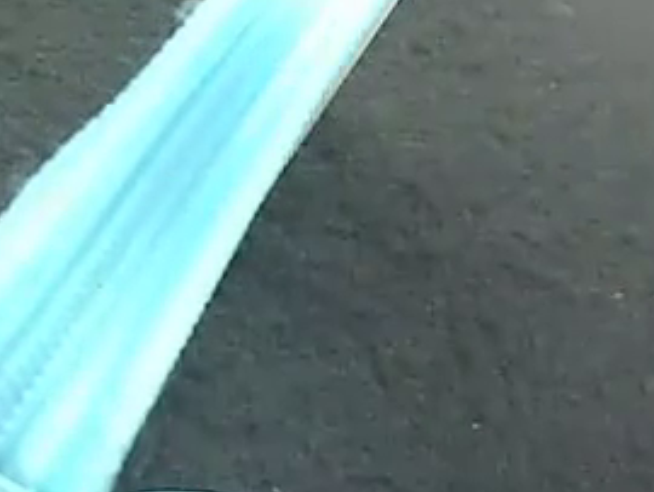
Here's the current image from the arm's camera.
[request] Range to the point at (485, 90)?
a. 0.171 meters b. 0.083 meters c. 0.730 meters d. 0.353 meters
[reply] d
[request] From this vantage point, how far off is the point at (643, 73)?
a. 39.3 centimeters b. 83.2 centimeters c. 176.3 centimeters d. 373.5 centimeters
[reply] a
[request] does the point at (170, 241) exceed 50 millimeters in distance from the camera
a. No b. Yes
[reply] b
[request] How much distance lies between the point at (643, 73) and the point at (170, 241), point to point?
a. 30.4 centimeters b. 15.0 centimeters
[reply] a
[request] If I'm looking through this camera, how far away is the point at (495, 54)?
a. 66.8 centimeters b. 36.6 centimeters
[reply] b
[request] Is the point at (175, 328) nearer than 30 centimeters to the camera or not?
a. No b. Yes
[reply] b
